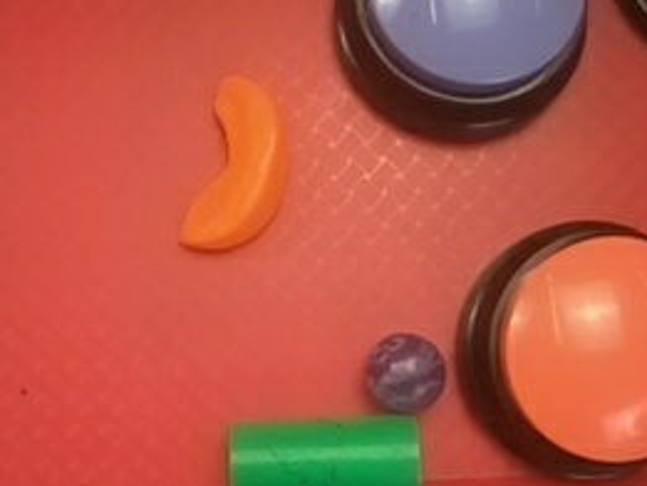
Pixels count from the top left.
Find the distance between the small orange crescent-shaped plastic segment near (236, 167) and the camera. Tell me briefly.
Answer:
That's 11.2 inches.
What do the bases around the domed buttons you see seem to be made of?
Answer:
They seem to be made of glossy plastic.
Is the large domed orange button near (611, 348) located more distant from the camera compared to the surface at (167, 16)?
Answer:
No
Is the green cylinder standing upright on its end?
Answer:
No, the green cylinder is lying on its side.
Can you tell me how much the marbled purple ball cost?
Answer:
I can't tell what the marbled ball cost just from looking at it.
